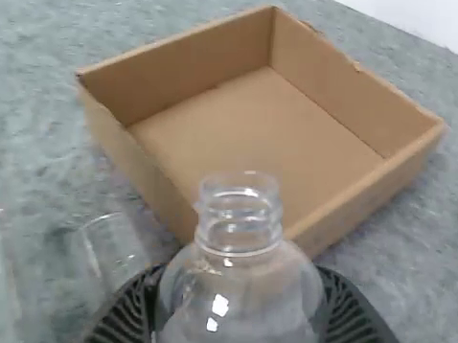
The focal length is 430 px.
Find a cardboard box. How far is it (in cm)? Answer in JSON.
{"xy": [248, 90], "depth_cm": 31.9}
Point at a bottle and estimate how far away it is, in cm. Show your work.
Pixel: (240, 306)
Opposite edges: (158, 293), (323, 293)
Apparent span = 323 - 158 = 165 px
Real span ≈ 4.3 cm
Depth = focal length * real span / apparent span = 430 * 4.3 / 165 = 11.2 cm
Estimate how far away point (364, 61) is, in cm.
35.8
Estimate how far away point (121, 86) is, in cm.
26.8
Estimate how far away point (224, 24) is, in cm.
28.9
